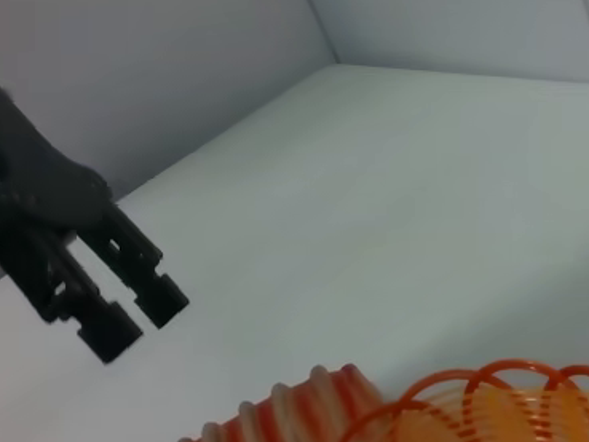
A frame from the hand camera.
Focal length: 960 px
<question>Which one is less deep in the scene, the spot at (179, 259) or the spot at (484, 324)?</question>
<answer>spot at (484, 324)</answer>
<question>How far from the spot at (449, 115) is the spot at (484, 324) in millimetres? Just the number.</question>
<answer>287</answer>
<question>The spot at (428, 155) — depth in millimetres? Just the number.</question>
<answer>685</answer>
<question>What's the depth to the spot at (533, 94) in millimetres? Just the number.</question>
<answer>688</answer>
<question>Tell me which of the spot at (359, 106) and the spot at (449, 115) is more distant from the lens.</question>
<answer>spot at (359, 106)</answer>
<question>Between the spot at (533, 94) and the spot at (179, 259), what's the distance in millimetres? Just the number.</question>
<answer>290</answer>
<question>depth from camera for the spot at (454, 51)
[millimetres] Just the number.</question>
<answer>790</answer>
